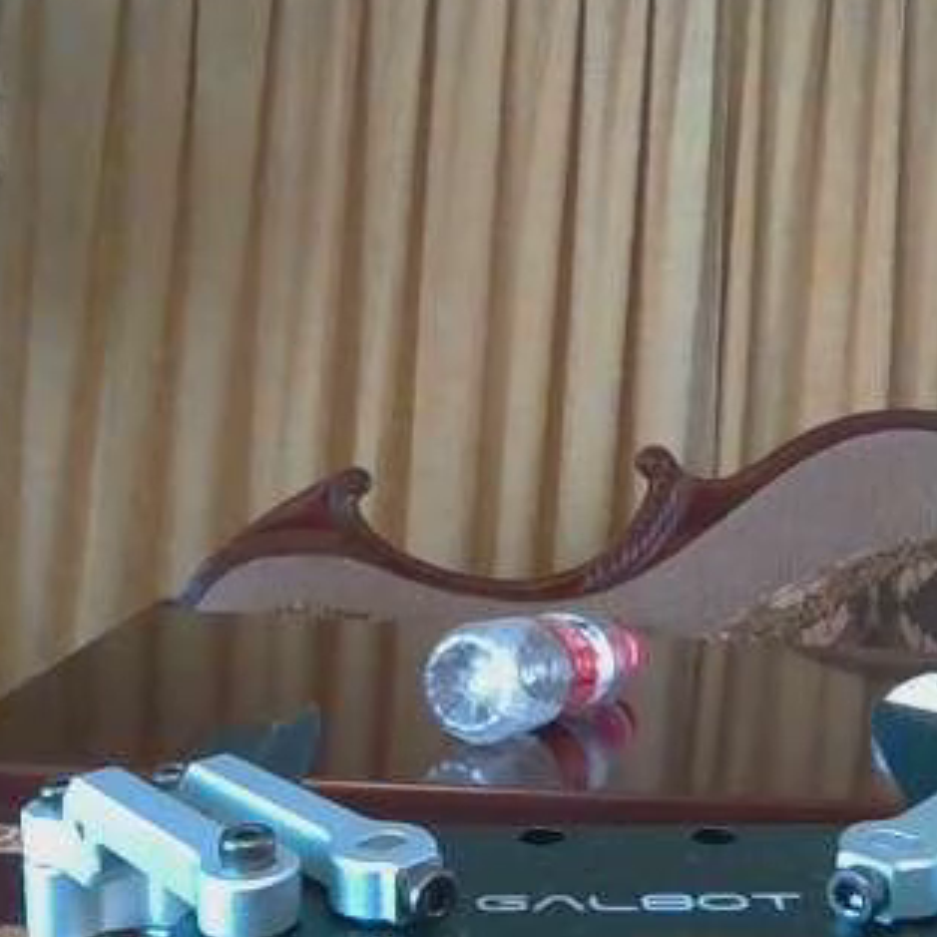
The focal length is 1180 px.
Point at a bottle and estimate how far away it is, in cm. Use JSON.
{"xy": [498, 678], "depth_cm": 60.9}
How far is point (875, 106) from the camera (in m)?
2.849
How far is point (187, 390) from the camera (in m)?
2.672
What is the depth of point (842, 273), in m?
2.855
